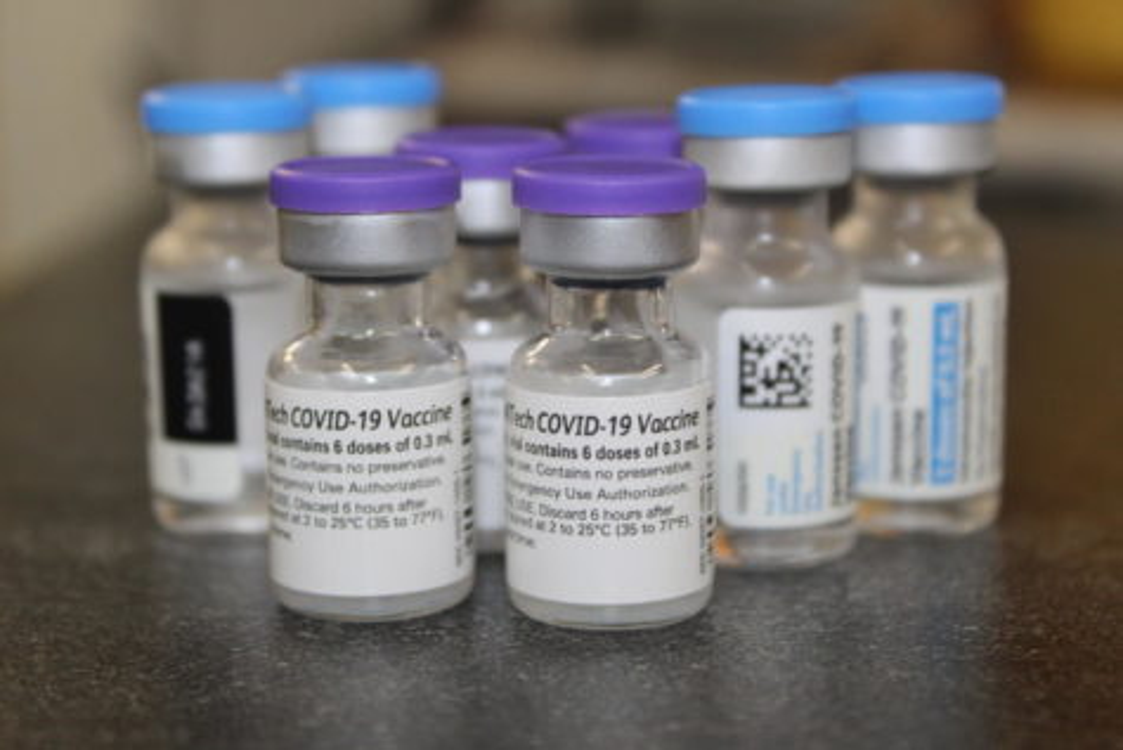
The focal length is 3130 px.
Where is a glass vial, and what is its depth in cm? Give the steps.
Pixel: (774, 318)
Edges: (764, 86), (788, 564)
Size in the image = sqrt((788 - 764)**2 + (564 - 86)**2) = 479 px
Actual size ~ 4.2 cm
Depth = focal length * actual size / size in the image = 3130 * 4.2 / 479 = 27.4 cm
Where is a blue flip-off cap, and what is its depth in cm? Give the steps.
Pixel: (764, 110)
Edges: (679, 112), (852, 110)
Size in the image = sqrt((852 - 679)**2 + (112 - 110)**2) = 173 px
Actual size ~ 1.5 cm
Depth = focal length * actual size / size in the image = 3130 * 1.5 / 173 = 27.1 cm
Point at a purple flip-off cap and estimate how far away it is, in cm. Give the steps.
Pixel: (608, 185)
Edges: (514, 185), (705, 185)
Size in the image = 705 - 514 = 191 px
Actual size ~ 1.5 cm
Depth = focal length * actual size / size in the image = 3130 * 1.5 / 191 = 24.6 cm
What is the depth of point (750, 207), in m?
0.276
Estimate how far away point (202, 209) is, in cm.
29.1
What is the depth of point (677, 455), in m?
0.255
